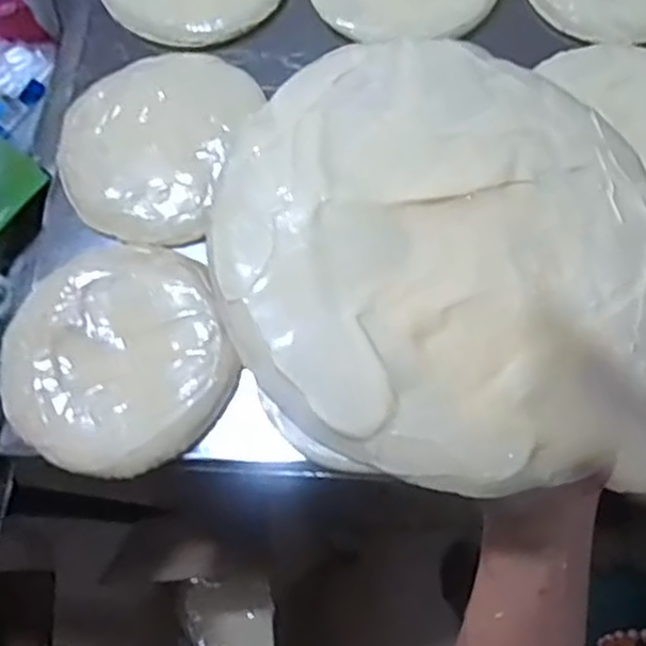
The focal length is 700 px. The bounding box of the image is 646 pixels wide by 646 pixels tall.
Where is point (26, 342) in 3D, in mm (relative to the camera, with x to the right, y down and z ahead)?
(-240, 17, 661)

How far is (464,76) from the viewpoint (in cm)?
29.7

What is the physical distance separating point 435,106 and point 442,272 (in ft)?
0.249

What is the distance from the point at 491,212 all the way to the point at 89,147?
1.788ft

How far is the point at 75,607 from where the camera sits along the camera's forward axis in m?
0.985

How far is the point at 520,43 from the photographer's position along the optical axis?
0.705 meters

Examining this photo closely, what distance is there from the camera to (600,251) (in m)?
0.274

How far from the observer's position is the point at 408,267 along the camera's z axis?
10.13 inches

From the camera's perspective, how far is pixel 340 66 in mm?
300

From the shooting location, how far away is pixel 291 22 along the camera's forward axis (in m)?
0.753

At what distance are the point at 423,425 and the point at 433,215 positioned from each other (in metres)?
0.081

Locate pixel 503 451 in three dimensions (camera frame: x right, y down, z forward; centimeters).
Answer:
(6.4, 4.5, 23.7)

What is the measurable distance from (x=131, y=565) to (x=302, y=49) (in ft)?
2.315

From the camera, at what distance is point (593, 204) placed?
0.283m

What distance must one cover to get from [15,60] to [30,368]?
1.242 ft

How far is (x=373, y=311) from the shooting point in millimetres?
250

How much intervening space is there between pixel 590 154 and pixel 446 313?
11.0 cm

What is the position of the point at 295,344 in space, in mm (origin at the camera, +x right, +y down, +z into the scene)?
(-7, 8, 247)
